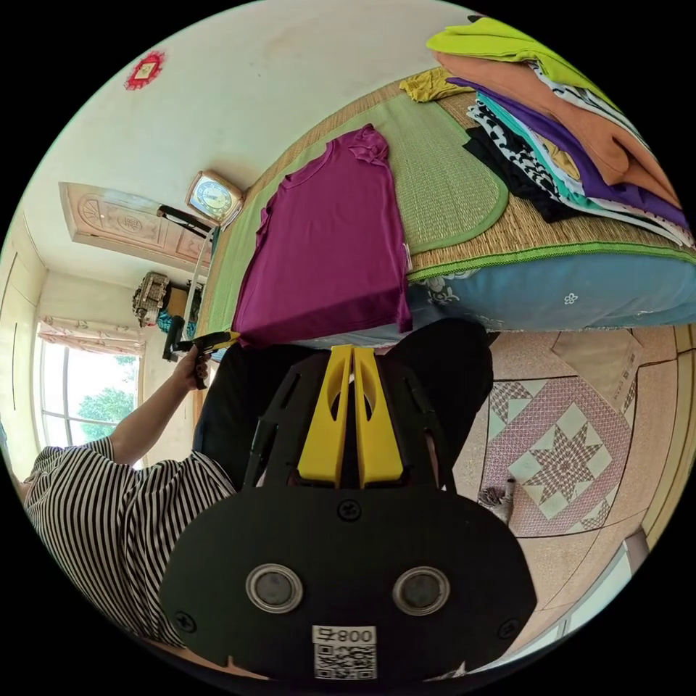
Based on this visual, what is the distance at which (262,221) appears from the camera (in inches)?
24.93

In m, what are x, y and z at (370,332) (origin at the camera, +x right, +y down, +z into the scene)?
(0.041, -0.043, 0.427)

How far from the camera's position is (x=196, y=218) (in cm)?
106.5

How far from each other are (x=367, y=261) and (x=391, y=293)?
0.072 m

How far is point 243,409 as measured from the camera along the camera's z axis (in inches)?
15.95

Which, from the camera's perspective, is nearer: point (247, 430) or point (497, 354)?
point (247, 430)

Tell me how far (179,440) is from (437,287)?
3.719 meters

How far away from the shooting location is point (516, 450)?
512 millimetres

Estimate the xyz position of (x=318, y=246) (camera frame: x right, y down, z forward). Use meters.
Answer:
(-0.068, -0.223, 0.389)

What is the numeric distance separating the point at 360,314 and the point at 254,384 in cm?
31.4

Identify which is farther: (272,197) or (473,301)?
(272,197)

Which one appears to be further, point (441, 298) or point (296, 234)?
point (296, 234)

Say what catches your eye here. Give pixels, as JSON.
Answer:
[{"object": "pale wall", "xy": [239, 80]}, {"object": "tall curtained window", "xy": [76, 391]}]

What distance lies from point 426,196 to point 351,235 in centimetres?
14.6

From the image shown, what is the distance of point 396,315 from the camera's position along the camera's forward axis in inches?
12.51

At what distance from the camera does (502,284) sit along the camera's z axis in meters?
0.209

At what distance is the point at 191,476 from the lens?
232 millimetres

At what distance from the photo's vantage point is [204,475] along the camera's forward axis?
243 millimetres
